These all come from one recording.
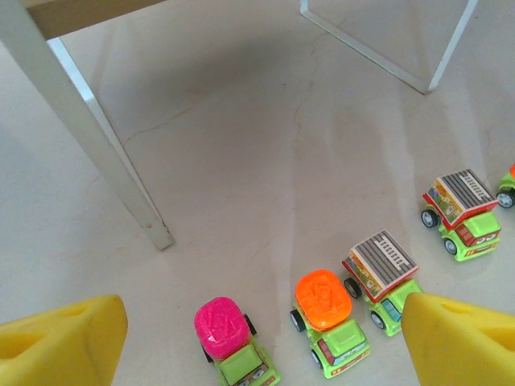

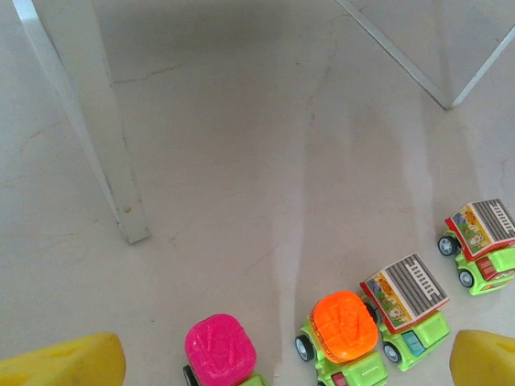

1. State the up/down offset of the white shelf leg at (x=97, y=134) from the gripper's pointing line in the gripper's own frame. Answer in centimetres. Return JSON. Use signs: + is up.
{"up_cm": 4.4}
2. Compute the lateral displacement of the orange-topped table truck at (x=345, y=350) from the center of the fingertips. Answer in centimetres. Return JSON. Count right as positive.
{"right_cm": 2.6}
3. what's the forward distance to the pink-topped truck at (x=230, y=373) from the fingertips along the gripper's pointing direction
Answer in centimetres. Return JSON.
{"answer_cm": 3.1}
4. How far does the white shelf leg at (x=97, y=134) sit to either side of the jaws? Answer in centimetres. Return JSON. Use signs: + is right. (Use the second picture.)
{"right_cm": -6.5}
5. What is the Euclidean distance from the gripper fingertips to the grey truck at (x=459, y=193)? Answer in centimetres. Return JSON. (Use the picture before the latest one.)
{"answer_cm": 16.7}
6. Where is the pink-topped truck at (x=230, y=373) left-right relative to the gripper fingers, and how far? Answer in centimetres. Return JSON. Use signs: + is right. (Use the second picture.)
{"right_cm": -2.2}
